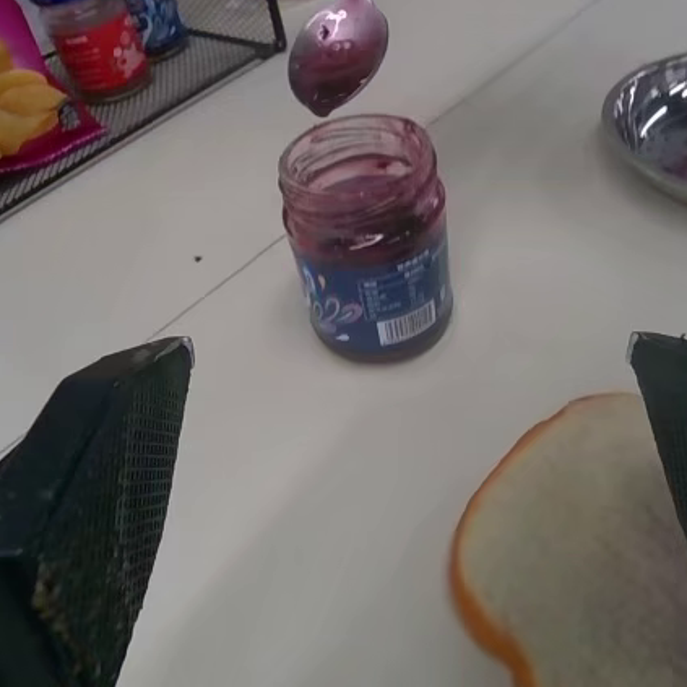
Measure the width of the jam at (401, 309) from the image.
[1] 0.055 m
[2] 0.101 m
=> 1
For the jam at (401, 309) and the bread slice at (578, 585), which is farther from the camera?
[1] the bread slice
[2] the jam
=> 2
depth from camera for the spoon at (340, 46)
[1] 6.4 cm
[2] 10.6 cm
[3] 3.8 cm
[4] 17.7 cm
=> 4
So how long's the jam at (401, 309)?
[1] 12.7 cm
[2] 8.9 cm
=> 2
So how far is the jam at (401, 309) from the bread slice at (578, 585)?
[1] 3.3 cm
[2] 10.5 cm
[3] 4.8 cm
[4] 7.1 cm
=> 2
